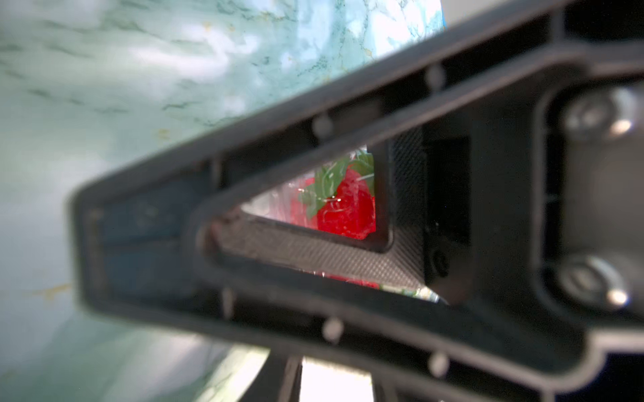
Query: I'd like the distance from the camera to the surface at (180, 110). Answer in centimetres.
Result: 7.8 cm
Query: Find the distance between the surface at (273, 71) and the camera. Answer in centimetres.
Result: 10.8 cm
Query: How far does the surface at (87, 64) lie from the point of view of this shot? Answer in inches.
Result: 2.4 in
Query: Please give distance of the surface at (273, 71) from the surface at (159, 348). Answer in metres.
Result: 0.111 m
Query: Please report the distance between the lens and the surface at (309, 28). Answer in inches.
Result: 5.0 in
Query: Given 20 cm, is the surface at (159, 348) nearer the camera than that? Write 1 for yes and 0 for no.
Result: 1
